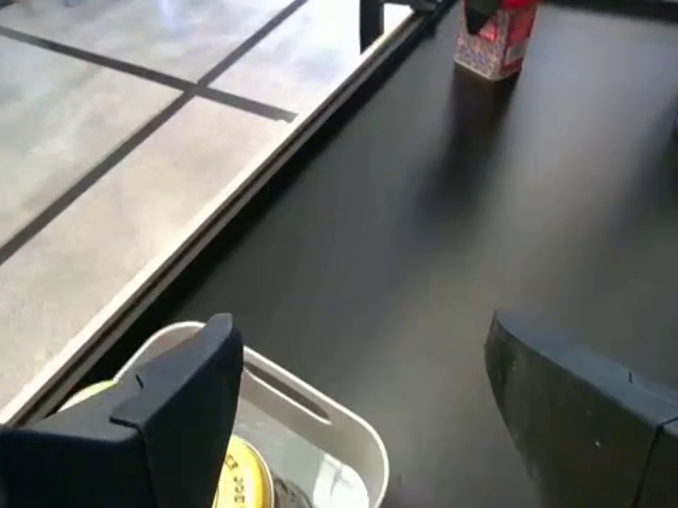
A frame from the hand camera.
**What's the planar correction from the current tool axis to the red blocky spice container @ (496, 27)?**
Depth aside, aligning with the red blocky spice container needs a move of 161 mm to the right and 118 mm up.

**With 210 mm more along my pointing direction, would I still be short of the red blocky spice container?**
yes

